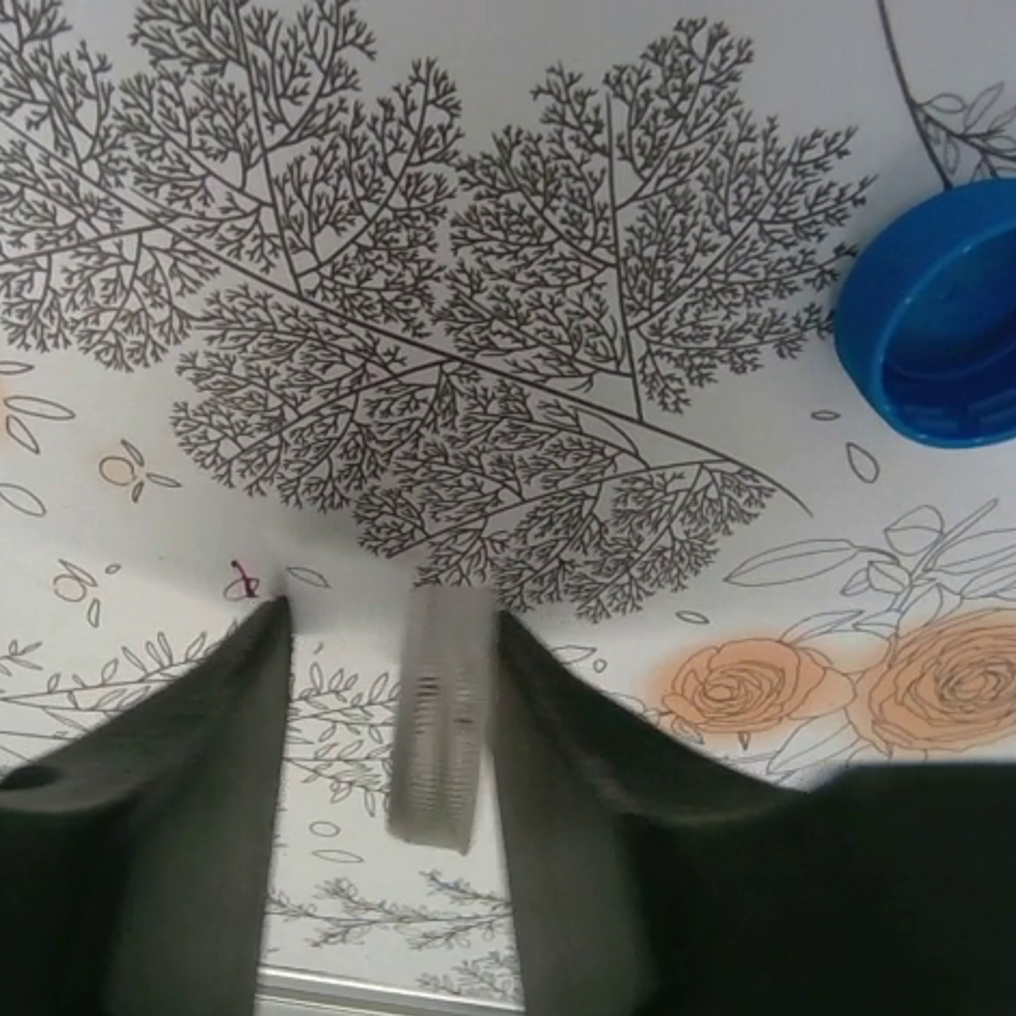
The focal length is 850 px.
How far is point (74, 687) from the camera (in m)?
0.164
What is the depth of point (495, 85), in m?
0.098
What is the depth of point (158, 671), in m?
0.160
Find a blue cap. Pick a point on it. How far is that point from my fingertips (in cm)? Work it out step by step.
Where the fingertips would meet: at (386, 623), depth ~ 14.9 cm
Blue cap: at (960, 303), depth ~ 10.8 cm
Ahead = object depth - fingertip depth = 10.8 - 14.9 = -4.1 cm
Right of the fingertips ~ 7.4 cm
Down from the fingertips ~ -4.6 cm
Distance = sqrt(ahead**2 + right**2 + down**2) = sqrt((-4.1)**2 + 7.4**2 + (-4.6)**2) = 9.6 cm
